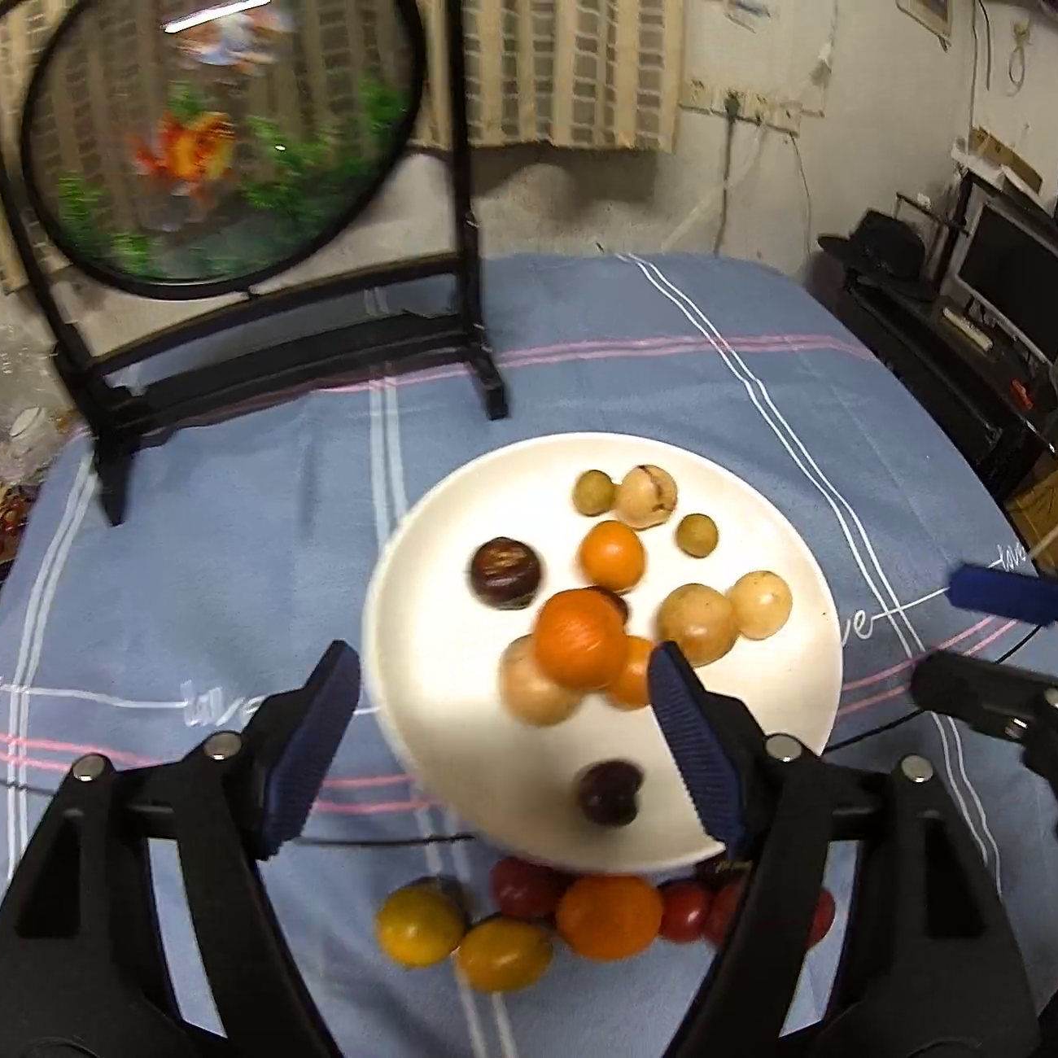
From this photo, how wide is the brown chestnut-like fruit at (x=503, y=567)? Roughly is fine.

Looks like 4 cm.

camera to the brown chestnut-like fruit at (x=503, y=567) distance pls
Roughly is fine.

Somewhere near 26 cm.

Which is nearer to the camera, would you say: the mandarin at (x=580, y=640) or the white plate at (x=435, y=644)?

The nearer one is the mandarin.

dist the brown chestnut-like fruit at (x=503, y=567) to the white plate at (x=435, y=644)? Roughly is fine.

Estimated: 5 cm.

